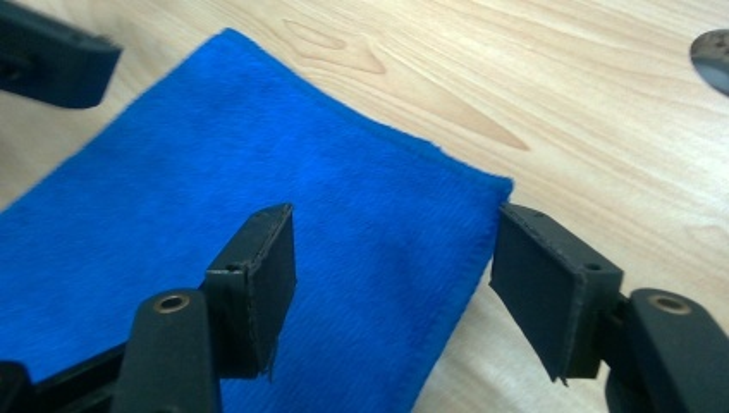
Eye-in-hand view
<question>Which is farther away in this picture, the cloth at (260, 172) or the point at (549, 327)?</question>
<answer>The cloth at (260, 172).</answer>
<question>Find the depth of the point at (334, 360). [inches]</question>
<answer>3.7 in.</answer>
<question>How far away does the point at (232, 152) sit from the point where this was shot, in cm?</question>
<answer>14.8 cm.</answer>
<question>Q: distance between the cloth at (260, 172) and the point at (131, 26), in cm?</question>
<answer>11.8 cm.</answer>
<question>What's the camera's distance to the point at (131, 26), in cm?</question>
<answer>18.7 cm.</answer>
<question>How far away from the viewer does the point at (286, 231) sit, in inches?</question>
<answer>3.4 in.</answer>
